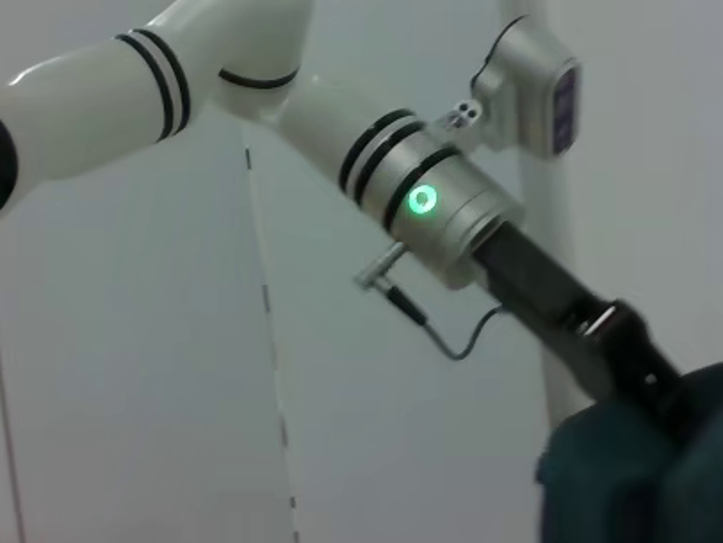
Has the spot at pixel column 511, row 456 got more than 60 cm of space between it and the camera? Yes.
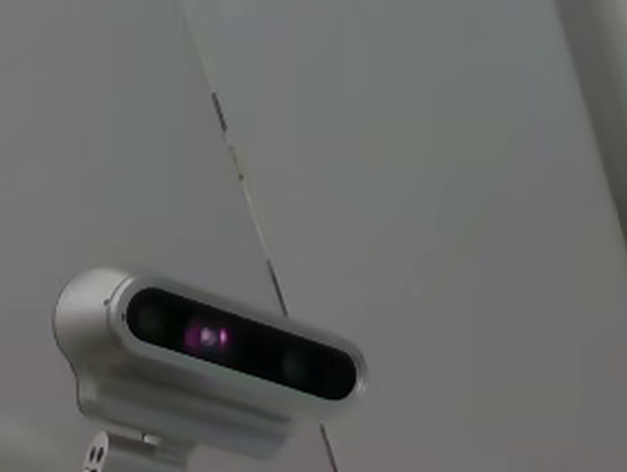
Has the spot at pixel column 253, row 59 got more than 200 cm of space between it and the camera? No.
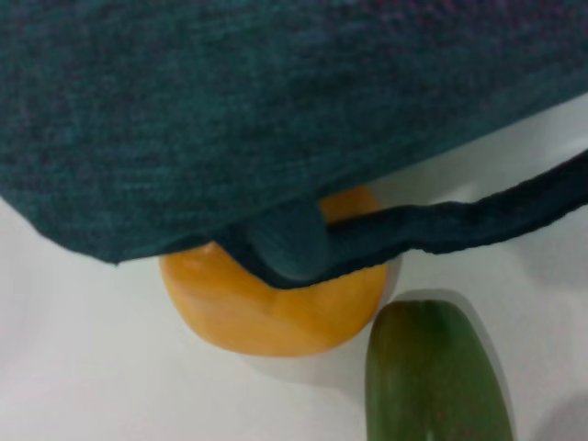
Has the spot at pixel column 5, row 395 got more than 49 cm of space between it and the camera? No.
